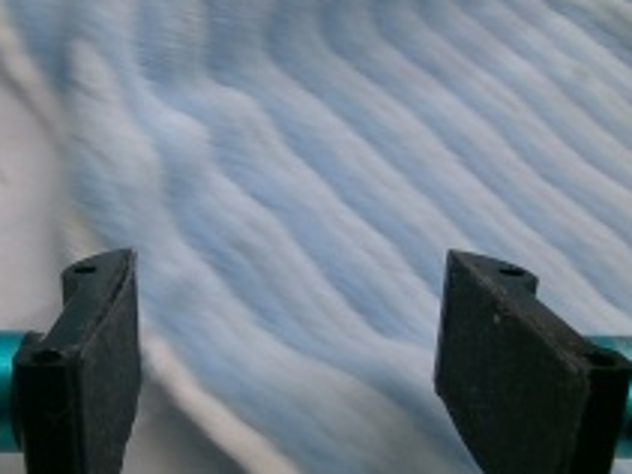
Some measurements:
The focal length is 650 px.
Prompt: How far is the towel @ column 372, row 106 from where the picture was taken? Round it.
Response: About 18 centimetres.

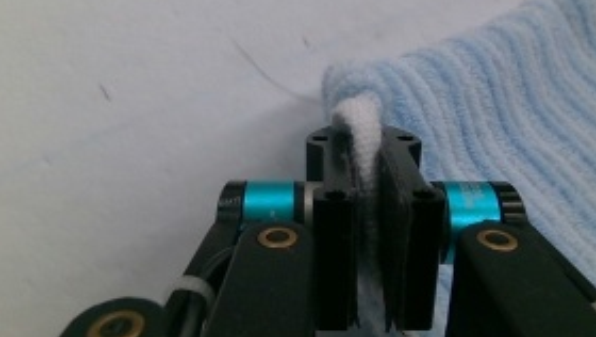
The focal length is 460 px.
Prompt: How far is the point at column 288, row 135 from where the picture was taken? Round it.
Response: About 13 centimetres.

